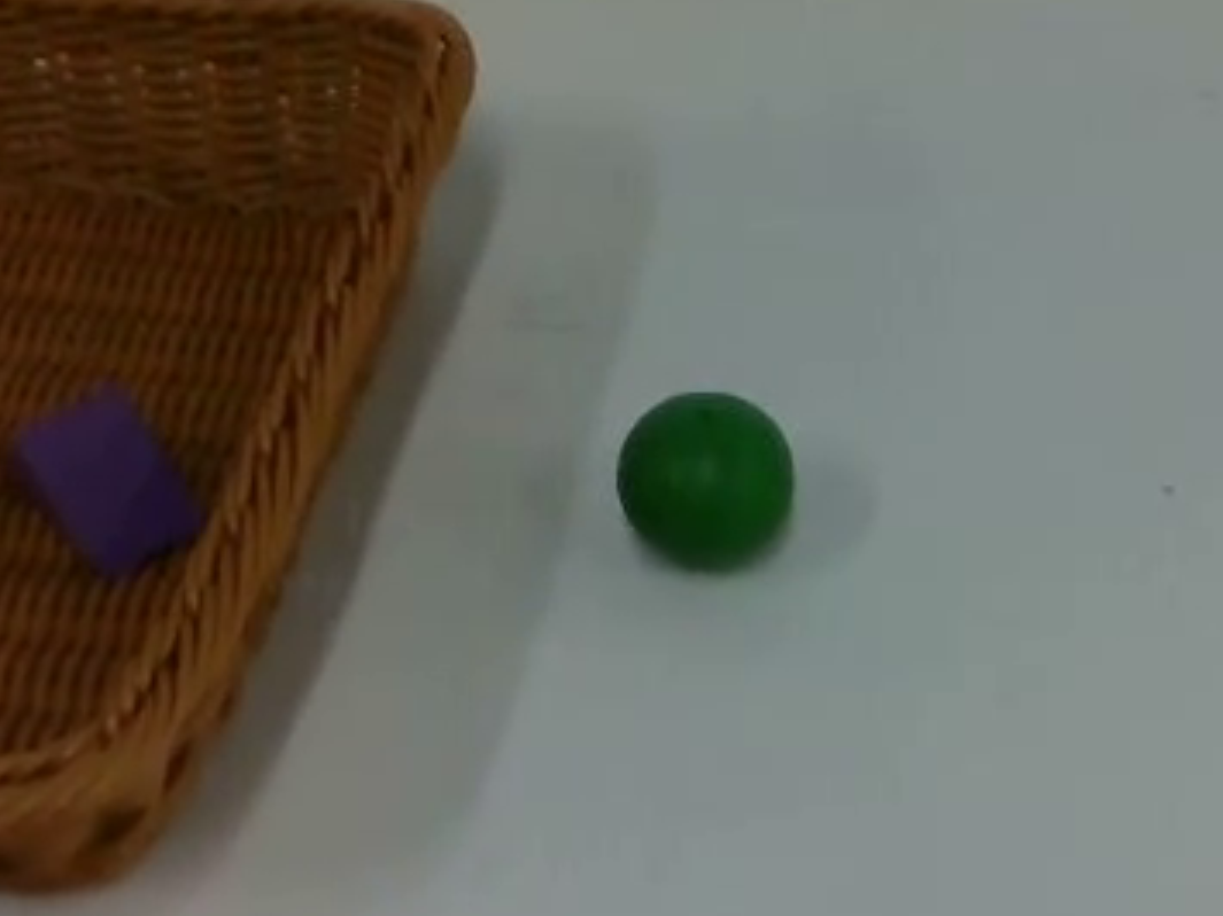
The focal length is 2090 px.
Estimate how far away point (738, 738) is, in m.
0.499
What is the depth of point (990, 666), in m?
0.511
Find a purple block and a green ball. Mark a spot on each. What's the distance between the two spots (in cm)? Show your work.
Purple block: pixel (91, 456), depth ≈ 51.5 cm
Green ball: pixel (704, 473), depth ≈ 51.1 cm
Gap across the image ≈ 15.0 cm
Depth gap = 51.5 − 51.1 = 0.4 cm
Straight-line distance = √(gap across the image² + depth gap²) = √(15.0² + 0.4²) = 15.0 cm
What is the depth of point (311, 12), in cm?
59.9
